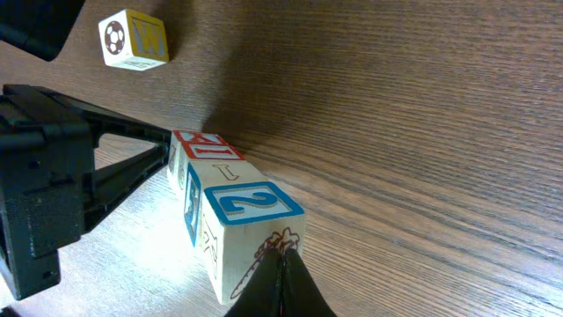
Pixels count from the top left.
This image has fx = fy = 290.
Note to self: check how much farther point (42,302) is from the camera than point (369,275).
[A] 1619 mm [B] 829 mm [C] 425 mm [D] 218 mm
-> D
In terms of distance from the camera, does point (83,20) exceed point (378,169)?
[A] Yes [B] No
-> A
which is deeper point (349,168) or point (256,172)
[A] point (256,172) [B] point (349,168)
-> B
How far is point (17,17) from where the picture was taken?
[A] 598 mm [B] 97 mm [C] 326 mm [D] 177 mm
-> B
